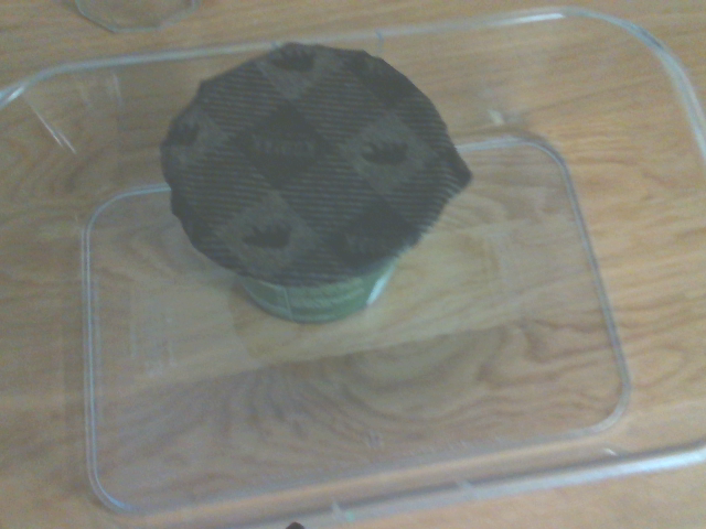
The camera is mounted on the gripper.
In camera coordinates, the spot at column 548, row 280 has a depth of 0.30 m.
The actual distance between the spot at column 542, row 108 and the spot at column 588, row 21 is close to 0.06 m.
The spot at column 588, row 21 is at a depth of 0.34 m.
